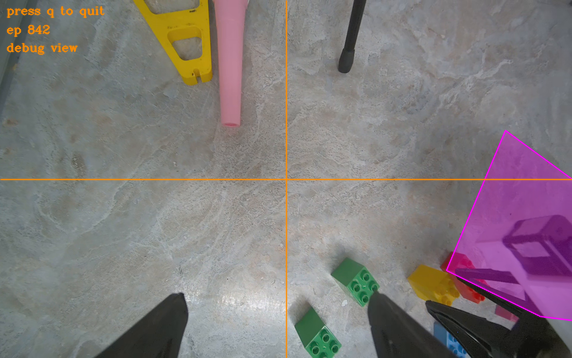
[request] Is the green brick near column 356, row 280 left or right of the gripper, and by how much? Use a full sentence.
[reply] The left/right gap between the gripper fingers and the green brick near column 356, row 280 measures 92 mm right.
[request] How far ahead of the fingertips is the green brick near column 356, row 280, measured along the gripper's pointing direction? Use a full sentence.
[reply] Along the tool axis, the green brick near column 356, row 280 sits beyond the tool tip by 99 mm.
